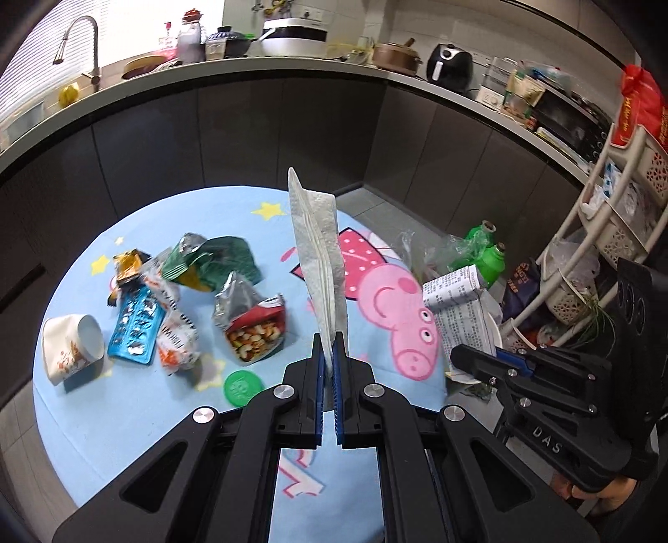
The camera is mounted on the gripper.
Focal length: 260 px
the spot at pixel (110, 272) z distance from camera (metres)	0.273
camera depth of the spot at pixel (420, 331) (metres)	0.284
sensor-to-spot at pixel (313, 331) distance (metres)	0.269
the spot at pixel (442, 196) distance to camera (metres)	1.249
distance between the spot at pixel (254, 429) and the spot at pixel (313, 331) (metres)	0.210
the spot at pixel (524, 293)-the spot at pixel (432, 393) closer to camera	spot at pixel (432, 393)
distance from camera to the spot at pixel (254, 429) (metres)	0.060
